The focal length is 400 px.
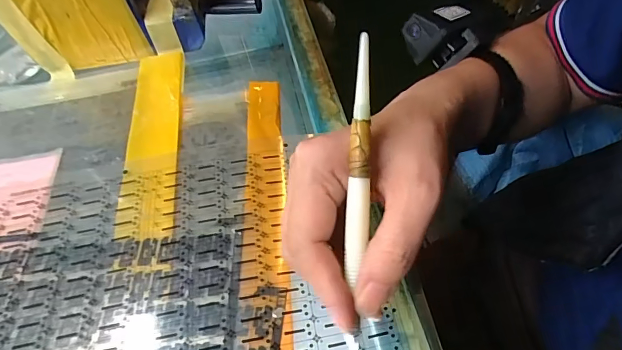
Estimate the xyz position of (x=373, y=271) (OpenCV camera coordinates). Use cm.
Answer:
(2.7, 4.2, 17.0)

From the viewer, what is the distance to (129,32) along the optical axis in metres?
0.336

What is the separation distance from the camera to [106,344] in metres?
0.201

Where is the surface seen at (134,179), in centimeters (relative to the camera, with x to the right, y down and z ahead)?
(-10.6, 0.4, 26.2)

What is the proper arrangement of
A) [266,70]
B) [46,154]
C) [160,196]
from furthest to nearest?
1. [266,70]
2. [46,154]
3. [160,196]

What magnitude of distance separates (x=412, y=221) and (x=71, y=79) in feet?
1.009

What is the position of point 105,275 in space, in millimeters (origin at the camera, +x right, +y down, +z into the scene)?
(-107, 54, 224)

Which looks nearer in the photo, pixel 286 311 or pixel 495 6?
pixel 286 311

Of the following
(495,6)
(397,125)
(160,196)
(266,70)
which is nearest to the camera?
(397,125)

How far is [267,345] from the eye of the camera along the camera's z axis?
0.193 m

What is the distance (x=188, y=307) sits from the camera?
0.207 m

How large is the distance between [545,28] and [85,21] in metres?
0.352

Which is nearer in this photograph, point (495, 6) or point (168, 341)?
point (168, 341)

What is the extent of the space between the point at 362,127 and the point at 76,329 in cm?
17.0

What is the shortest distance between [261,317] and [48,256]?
126 mm

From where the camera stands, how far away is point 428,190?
6.79 inches

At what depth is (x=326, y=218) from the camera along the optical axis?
0.177 meters

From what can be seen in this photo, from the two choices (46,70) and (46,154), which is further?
(46,70)

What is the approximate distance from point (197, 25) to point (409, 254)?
257 millimetres

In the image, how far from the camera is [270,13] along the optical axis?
57.5 centimetres

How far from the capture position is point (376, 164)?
7.31 inches

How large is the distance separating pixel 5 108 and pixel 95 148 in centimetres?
9.8

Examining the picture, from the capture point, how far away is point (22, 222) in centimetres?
25.5
